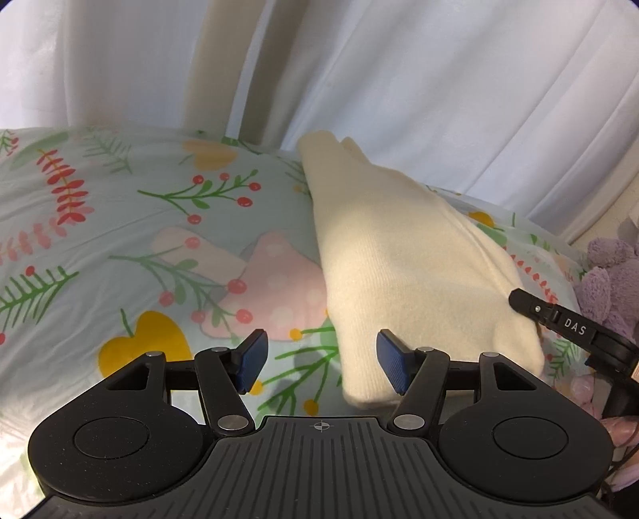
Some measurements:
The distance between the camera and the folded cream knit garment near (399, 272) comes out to 19.9 cm.
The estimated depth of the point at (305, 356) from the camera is 19.4 cm.
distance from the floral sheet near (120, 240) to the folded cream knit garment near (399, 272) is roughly 21.3 cm
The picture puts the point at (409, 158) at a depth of 43.2 cm.
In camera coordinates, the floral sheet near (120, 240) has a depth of 19.7 cm.
